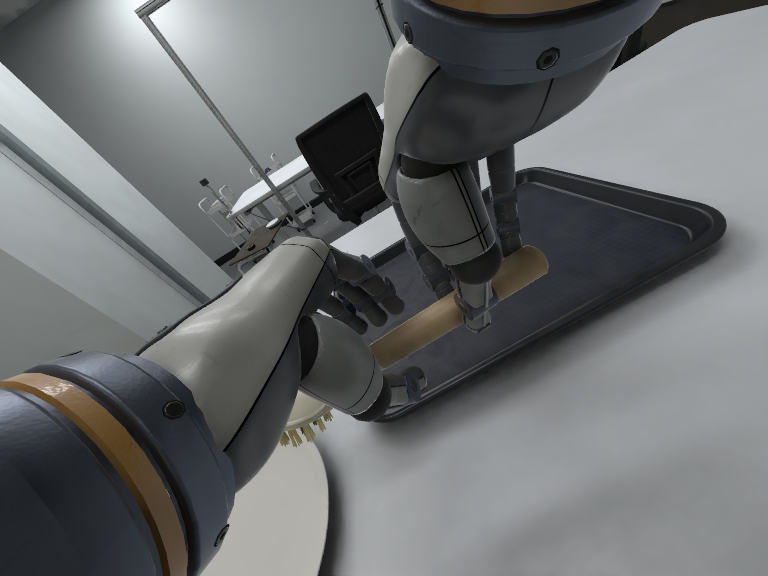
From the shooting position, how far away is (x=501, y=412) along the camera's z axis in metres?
0.25

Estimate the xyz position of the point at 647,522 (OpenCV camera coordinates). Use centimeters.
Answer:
(15.8, 14.0, 16.8)

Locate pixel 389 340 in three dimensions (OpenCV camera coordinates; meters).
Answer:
(0.004, 0.035, 0.185)

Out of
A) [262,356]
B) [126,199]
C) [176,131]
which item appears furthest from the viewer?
[176,131]

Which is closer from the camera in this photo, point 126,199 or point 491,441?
point 491,441

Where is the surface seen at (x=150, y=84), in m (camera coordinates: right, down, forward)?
(-2.406, -2.097, 2.889)

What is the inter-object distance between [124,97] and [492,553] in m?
4.41

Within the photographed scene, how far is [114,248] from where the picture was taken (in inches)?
62.74

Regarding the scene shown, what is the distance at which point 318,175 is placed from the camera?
1.48 metres

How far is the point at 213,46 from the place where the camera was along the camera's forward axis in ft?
9.39

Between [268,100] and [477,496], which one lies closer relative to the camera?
[477,496]

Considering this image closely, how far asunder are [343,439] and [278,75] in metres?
3.93

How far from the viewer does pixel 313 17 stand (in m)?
2.94

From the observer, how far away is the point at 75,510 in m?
0.04

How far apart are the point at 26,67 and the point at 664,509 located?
4.82 m

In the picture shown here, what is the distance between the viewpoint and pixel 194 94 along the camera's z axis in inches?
118.63

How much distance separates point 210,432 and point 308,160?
1564mm

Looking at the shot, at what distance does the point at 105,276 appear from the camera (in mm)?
1453

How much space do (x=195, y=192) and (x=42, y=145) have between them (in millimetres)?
2046

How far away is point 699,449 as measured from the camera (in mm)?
179

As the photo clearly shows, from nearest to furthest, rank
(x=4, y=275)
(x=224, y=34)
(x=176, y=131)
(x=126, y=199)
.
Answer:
1. (x=4, y=275)
2. (x=126, y=199)
3. (x=224, y=34)
4. (x=176, y=131)

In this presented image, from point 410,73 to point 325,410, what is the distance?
0.610ft

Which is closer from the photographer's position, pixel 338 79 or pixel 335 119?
pixel 335 119
